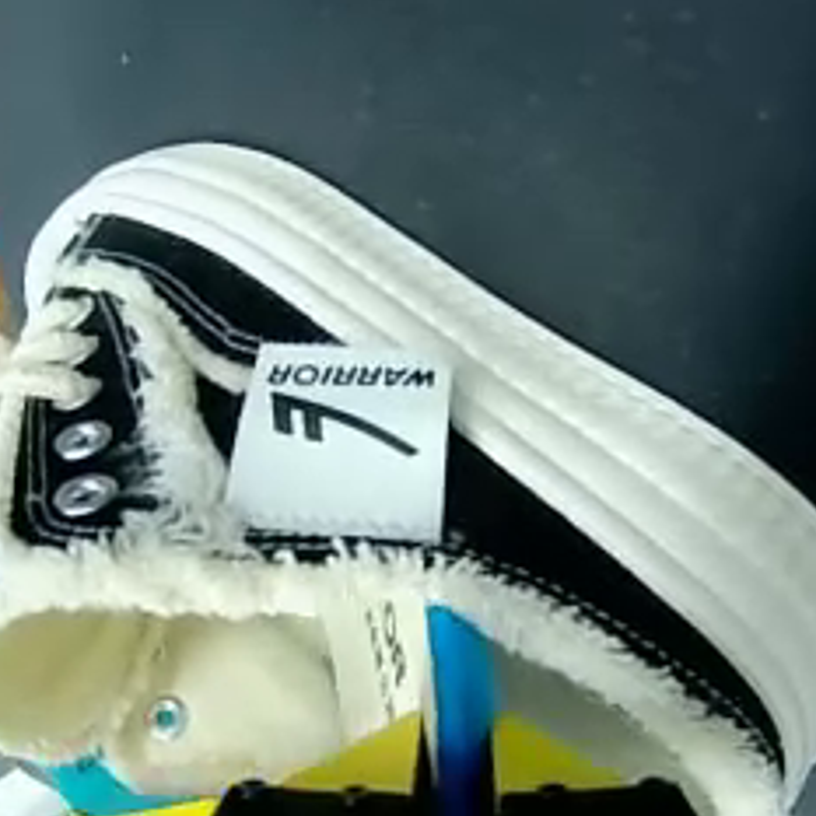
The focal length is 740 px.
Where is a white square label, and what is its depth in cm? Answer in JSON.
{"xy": [344, 425], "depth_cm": 11.8}
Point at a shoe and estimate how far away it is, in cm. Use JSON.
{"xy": [663, 600], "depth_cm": 10.5}
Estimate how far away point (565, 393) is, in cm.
12.9
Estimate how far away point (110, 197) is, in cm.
17.2
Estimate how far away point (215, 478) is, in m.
0.115
